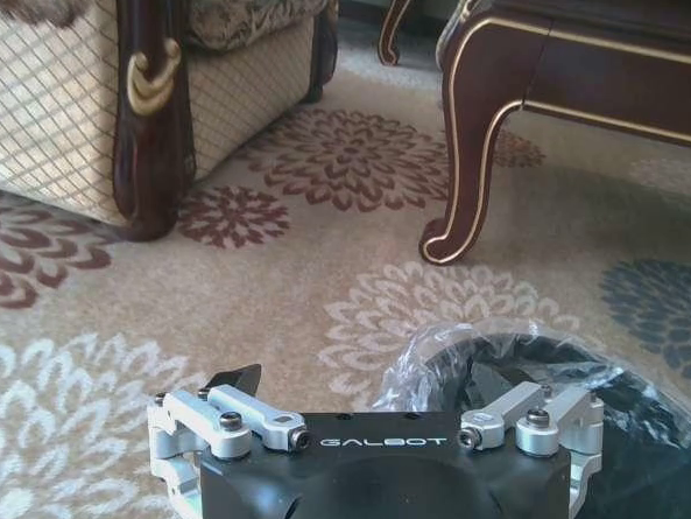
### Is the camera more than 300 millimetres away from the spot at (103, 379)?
yes

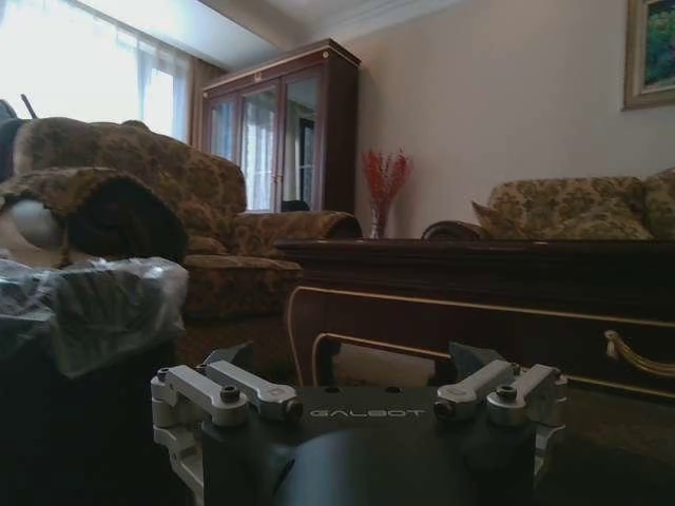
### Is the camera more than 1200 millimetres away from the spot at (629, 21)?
yes

